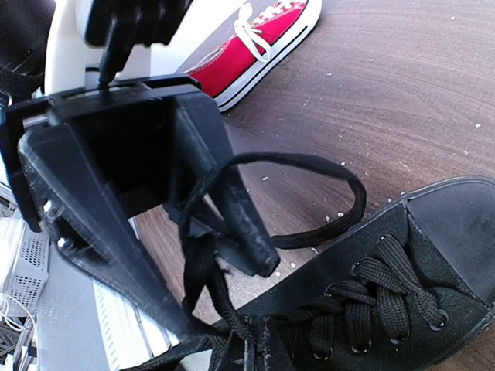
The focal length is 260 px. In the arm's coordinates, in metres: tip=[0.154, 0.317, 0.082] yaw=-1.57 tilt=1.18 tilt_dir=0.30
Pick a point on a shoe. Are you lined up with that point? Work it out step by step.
Shoe: pixel (261, 42)
Spot straight below the gripper: (255, 324)
Error right in the image ~ 0.002 m
Error up in the image ~ 0.303 m
Image right, in the arm's axes = (cos(yaw), sin(yaw)) = (cos(-1.57), sin(-1.57)) = (0.001, -1.000)
Image up, in the arm's axes = (-sin(yaw), cos(yaw)) = (1.000, 0.001)
Move = error right * image right + error up * image up = 0.002 * (0.001, -1.000) + 0.303 * (1.000, 0.001) = (0.303, -0.002) m
Target = tip + move = (0.154, 0.317) + (0.303, -0.002) = (0.457, 0.315) m
Length of the move = sqrt(0.303**2 + (-0.002)**2) = 0.303 m
Lined up (within 0.02 m)? 0.303 >= 0.02, so no
